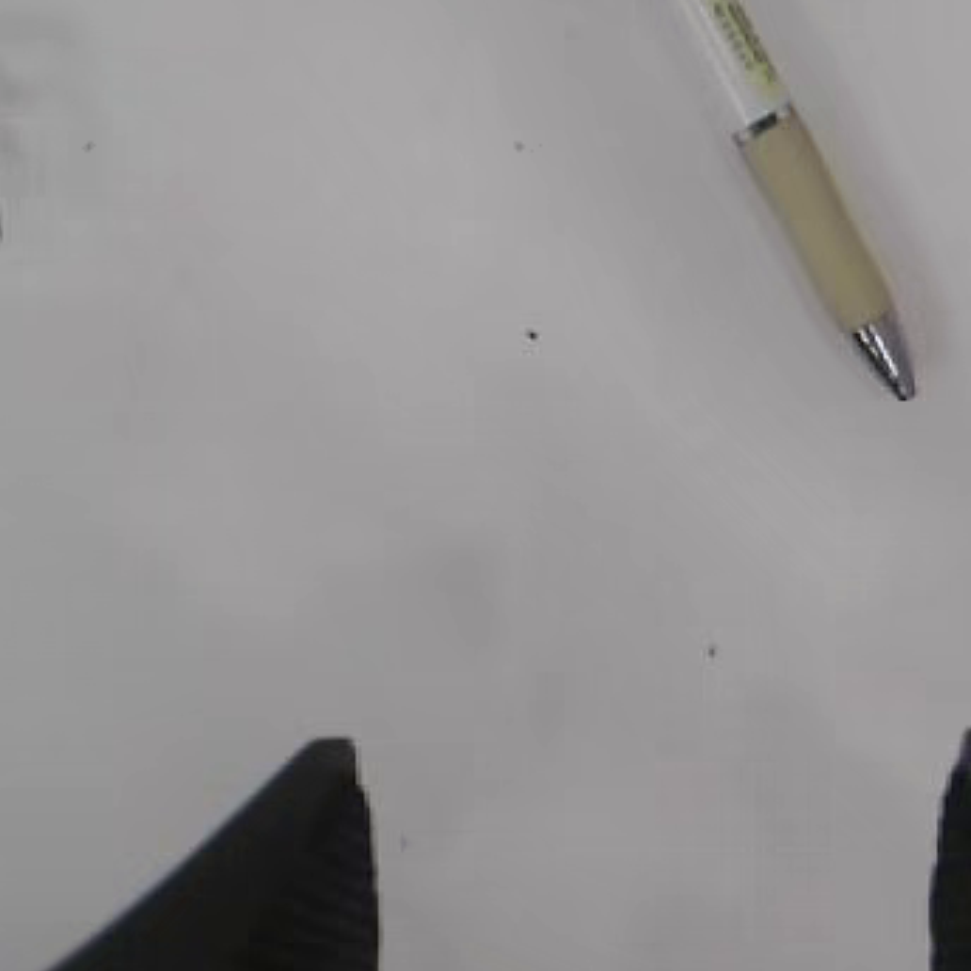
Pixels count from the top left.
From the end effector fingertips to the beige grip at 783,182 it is 0.138 m.
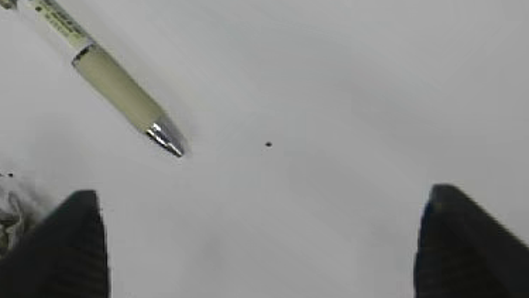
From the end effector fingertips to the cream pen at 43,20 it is 0.171 m.
